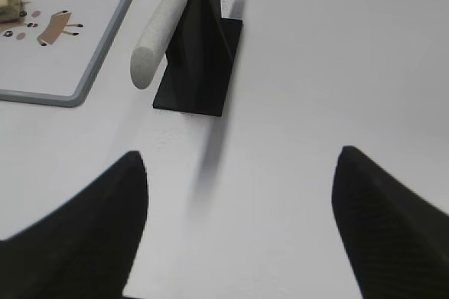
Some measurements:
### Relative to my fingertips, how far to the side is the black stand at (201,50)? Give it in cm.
3.7 cm to the left.

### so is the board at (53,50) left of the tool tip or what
Yes.

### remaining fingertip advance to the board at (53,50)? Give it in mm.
346 mm.

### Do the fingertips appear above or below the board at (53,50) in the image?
Below.

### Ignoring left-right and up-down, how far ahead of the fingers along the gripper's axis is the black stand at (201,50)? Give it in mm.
273 mm.

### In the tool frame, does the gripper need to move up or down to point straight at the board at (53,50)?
Down.

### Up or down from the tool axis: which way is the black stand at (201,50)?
Down.

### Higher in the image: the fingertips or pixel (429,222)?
The fingertips.

